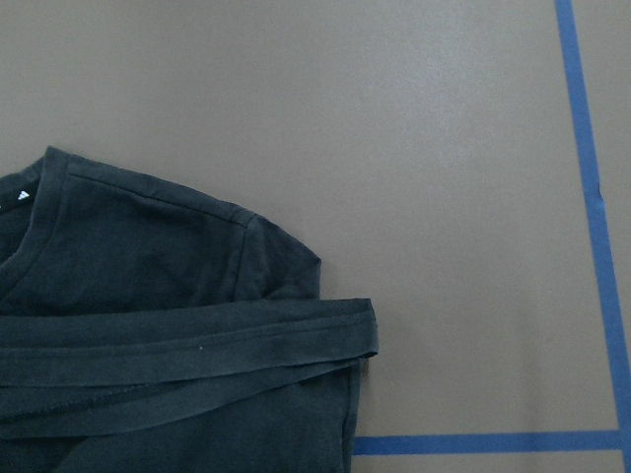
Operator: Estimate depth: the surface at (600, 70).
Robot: 27.5 centimeters
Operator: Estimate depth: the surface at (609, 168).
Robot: 26.3 centimeters
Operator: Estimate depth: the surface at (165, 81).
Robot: 30.4 centimeters
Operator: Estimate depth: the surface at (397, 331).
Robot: 25.9 centimeters
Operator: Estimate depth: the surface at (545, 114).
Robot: 27.3 centimeters
